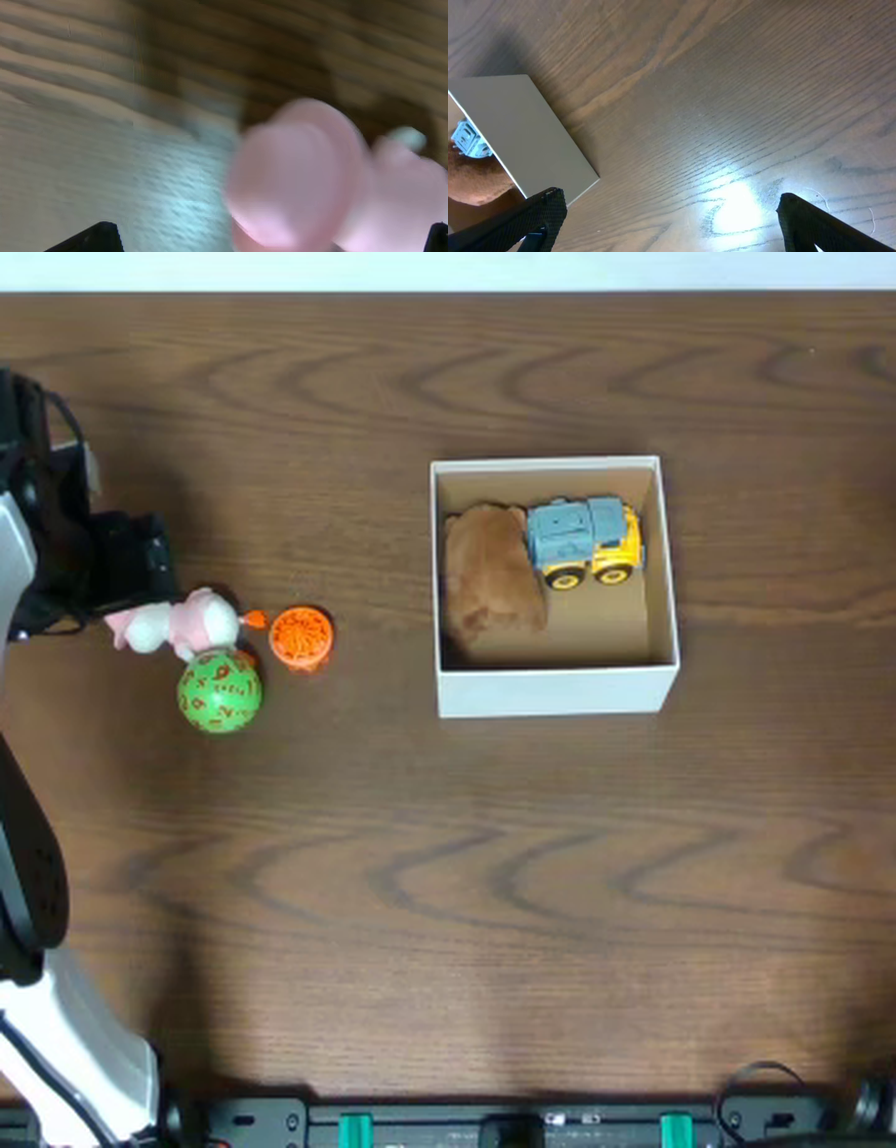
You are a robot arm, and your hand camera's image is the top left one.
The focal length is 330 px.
| the pink toy at pixel <316, 185> observed depth | 106 millimeters |
| point <319, 189> z distance from camera | 106 millimeters |
| point <69, 77> depth | 155 millimeters |
| estimated depth of point <324, 49> | 146 millimeters |
| point <419, 119> observed depth | 152 millimeters |
